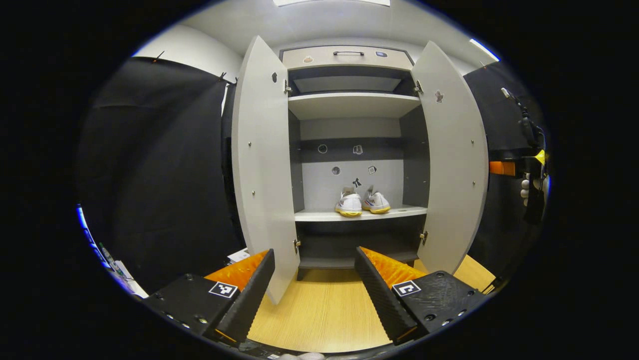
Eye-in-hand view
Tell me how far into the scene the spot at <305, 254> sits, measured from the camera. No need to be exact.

58 cm

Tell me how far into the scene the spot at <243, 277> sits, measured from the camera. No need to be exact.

9 cm

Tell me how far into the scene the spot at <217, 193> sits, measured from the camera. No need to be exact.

88 cm

